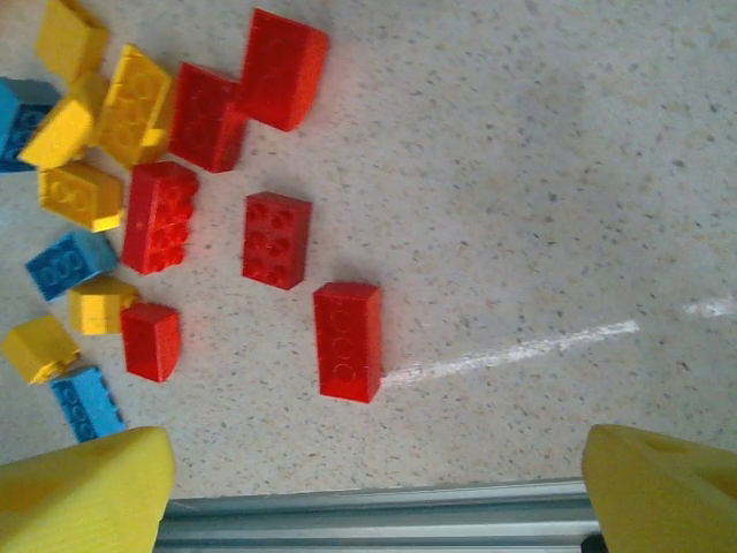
L/R of the yellow brick at column 39, row 348 w.r.t. gripper = left
the red lego at column 347, row 305 lateral side vs the fingertips = left
end effector advance needed to reach the red lego at column 347, row 305 (cm) = 13.8
